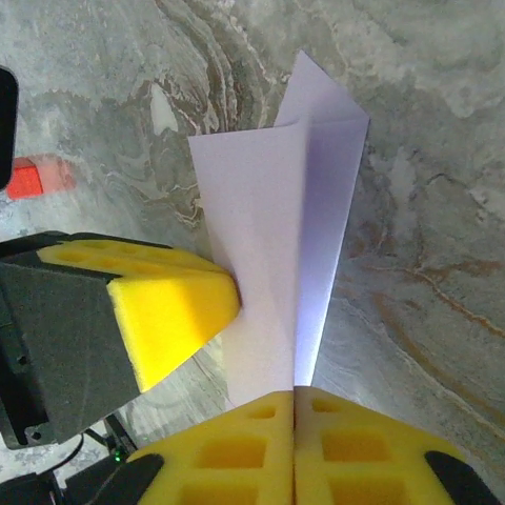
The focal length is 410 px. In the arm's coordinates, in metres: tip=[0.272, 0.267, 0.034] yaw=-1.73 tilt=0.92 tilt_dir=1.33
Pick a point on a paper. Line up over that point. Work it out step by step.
Paper: pixel (275, 184)
Spot straight below the gripper: (353, 374)
Gap right in the picture: about -0.026 m
Gap up in the picture: about 0.046 m
Picture right, in the arm's axes = (cos(yaw), sin(yaw)) = (cos(-1.73), sin(-1.73)) = (-0.159, -0.987)
Picture up, in the arm's axes = (-sin(yaw), cos(yaw)) = (0.987, -0.159)
Move = gap right * picture right + gap up * picture up = -0.026 * (-0.159, -0.987) + 0.046 * (0.987, -0.159) = (0.050, 0.018) m
Goal = tip + move = (0.272, 0.267) + (0.050, 0.018) = (0.322, 0.285) m
Length of the move = sqrt(0.050^2 + 0.018^2) = 0.053 m
Lined up to begin with (within 0.02 m)? 0.053 >= 0.02, so no
